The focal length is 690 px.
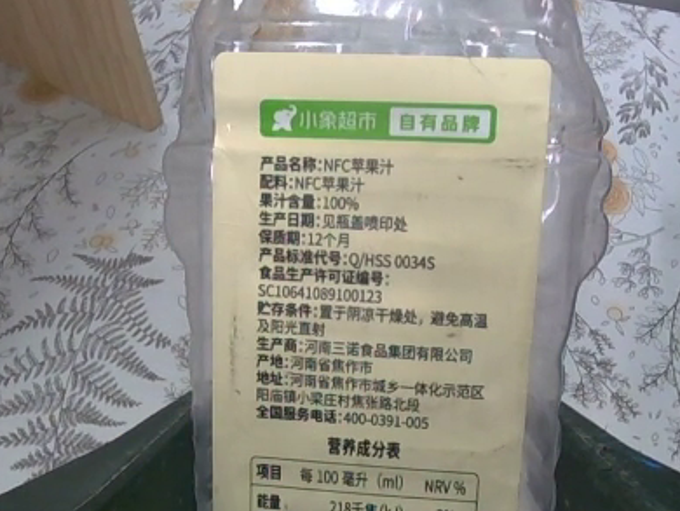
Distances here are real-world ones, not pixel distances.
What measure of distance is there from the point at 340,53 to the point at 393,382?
5.0 centimetres

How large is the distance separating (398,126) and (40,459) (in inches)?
12.29

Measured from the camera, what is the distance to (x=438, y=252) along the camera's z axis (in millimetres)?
103

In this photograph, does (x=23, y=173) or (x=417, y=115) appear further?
(x=23, y=173)

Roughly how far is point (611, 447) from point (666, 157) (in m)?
0.420

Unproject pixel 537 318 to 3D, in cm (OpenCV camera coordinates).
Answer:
(3.0, 1.0, 10.3)

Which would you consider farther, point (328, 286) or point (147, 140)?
point (147, 140)

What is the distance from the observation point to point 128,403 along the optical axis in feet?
1.186

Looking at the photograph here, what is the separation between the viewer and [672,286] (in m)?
0.400

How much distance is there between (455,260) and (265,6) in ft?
0.162

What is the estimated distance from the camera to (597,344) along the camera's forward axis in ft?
1.235

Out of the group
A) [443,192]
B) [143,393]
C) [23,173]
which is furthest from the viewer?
[23,173]

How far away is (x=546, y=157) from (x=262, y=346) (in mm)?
52

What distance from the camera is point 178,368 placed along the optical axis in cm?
37.4

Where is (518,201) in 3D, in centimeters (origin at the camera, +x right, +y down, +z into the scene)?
(2.6, -0.8, 10.1)

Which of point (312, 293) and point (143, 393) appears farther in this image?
point (143, 393)

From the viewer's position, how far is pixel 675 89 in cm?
51.5

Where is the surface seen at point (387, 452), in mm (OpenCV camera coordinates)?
(8, 31, 106)

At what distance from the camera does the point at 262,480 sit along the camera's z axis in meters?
0.109

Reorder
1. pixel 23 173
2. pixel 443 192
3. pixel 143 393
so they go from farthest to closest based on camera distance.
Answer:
pixel 23 173
pixel 143 393
pixel 443 192

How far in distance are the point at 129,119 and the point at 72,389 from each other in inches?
8.25

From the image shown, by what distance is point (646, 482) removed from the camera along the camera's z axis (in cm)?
9.0

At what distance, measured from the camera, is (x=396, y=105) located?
4.06 inches
